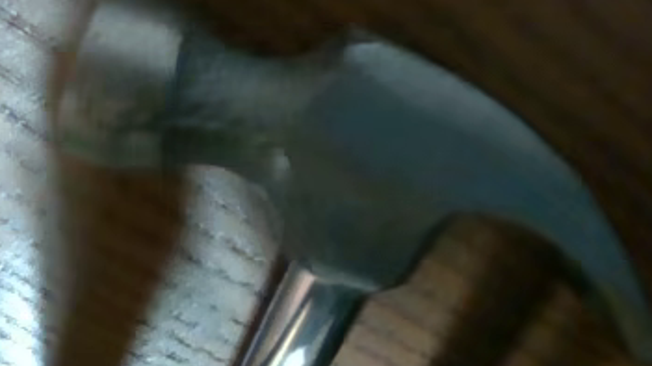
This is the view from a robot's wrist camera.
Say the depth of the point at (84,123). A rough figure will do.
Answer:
0.06 metres
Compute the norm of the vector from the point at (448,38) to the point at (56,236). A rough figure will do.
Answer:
0.05 metres
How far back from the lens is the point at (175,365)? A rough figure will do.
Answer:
0.08 metres
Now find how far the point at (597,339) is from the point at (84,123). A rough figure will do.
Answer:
0.07 metres
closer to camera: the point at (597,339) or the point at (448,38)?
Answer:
The point at (448,38)
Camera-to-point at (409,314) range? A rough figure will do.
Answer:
0.08 metres
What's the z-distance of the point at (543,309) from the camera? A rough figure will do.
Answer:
0.08 metres
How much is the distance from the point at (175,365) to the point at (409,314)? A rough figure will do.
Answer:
0.03 metres
